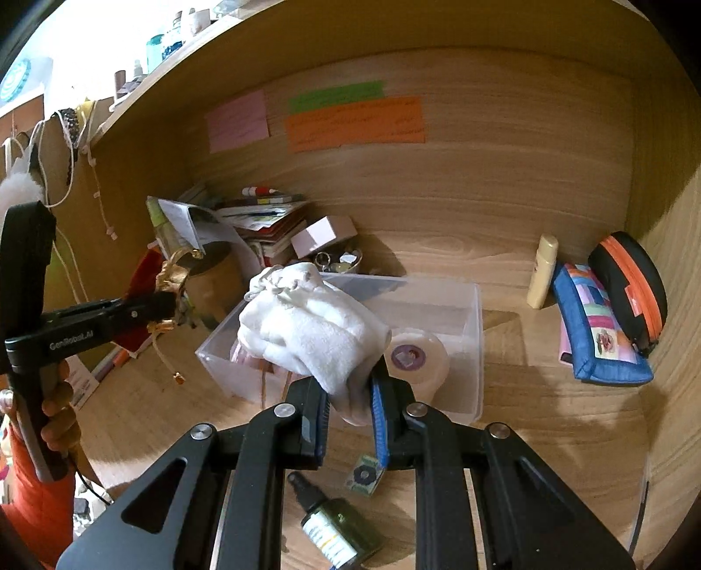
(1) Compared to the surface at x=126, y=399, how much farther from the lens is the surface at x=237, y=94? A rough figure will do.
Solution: approx. 0.06 metres
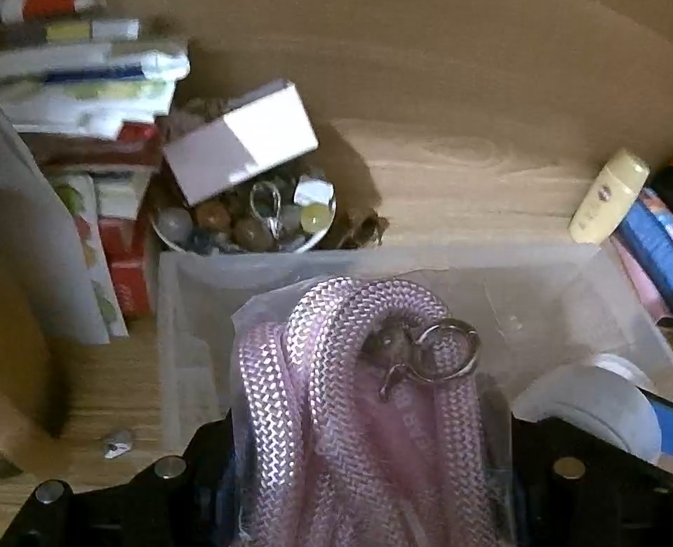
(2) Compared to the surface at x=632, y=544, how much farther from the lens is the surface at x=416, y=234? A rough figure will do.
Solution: approx. 0.29 metres
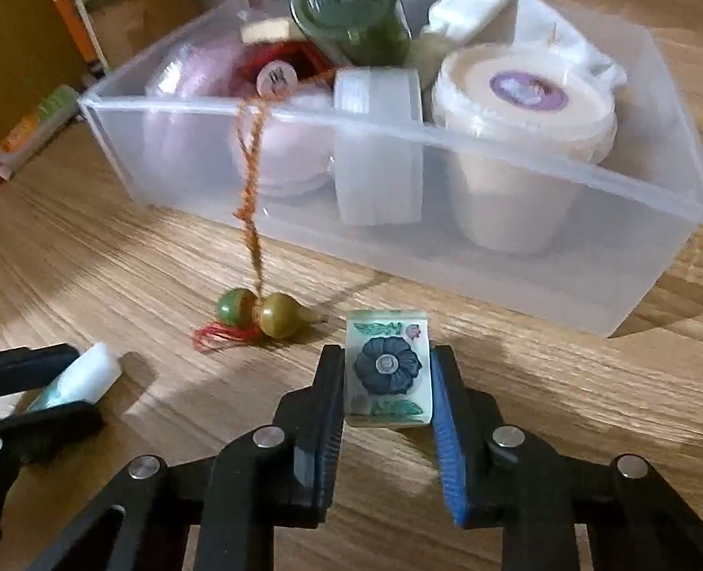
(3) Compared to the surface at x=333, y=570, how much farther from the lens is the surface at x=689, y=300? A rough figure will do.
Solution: approx. 0.03 metres
